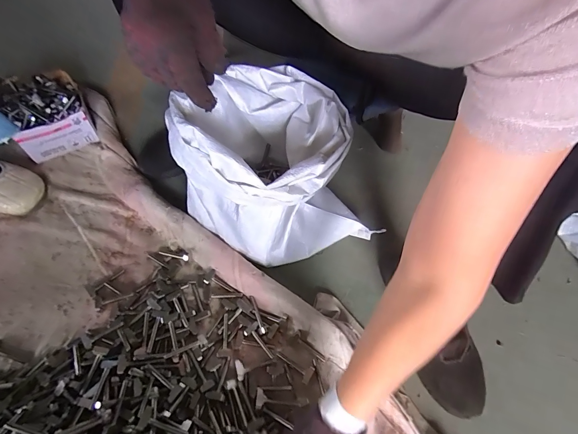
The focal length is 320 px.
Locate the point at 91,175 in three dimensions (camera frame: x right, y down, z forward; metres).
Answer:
(-0.390, -0.082, 0.625)

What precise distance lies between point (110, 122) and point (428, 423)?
0.801 metres

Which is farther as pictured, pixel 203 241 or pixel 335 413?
pixel 203 241

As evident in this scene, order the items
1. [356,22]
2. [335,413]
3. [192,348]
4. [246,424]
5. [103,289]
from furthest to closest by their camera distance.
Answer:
[103,289], [192,348], [246,424], [335,413], [356,22]

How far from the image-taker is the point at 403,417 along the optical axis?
424mm

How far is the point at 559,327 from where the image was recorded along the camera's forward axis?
1.727 feet

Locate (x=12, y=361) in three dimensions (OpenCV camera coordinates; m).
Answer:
(-0.399, 0.209, 0.455)

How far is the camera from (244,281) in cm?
49.5

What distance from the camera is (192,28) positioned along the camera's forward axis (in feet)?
0.941

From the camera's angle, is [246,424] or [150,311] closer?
[246,424]

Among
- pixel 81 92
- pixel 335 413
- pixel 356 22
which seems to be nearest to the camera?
pixel 356 22

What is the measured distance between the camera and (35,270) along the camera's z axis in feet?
1.727

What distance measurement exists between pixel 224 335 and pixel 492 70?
0.450 m

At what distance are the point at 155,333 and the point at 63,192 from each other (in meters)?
0.341

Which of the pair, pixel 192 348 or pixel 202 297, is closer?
pixel 192 348

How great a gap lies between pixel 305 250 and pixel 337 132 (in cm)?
20.4

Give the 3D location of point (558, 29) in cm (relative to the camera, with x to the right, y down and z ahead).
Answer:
(12.6, -8.7, 14.7)

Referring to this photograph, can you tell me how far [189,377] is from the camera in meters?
0.448

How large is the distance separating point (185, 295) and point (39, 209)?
0.324 m

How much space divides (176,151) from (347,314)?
1.165 feet

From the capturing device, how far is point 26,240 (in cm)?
55.1

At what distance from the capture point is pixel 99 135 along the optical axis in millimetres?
662

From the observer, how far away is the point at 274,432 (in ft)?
1.370
